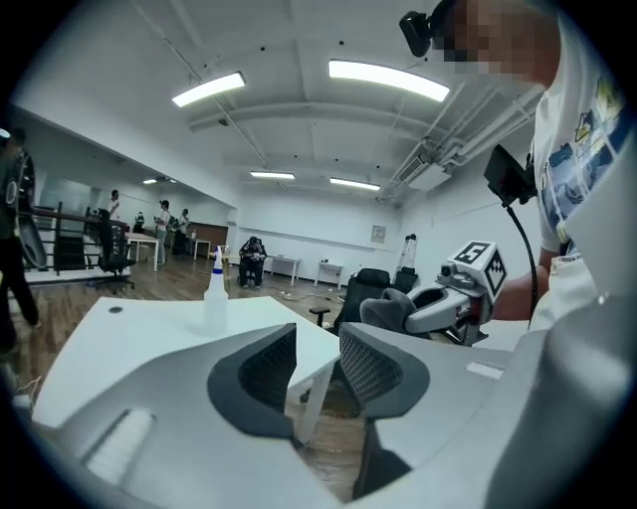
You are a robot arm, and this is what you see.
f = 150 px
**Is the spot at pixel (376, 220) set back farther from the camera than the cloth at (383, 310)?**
yes

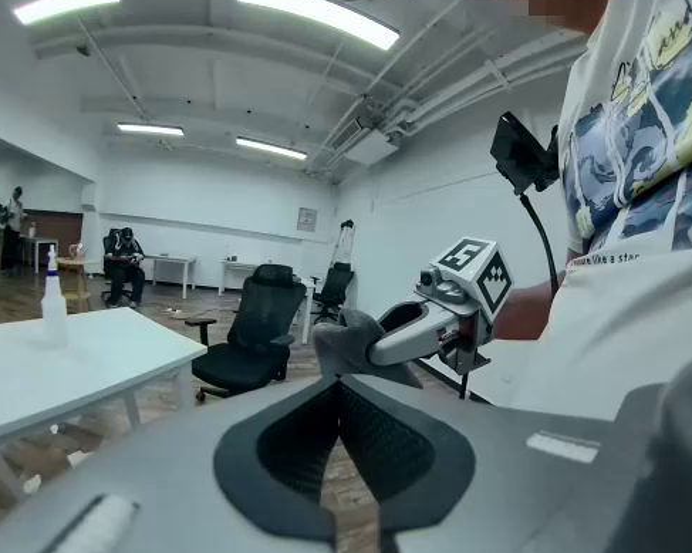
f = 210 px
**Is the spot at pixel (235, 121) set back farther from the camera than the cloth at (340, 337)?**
yes

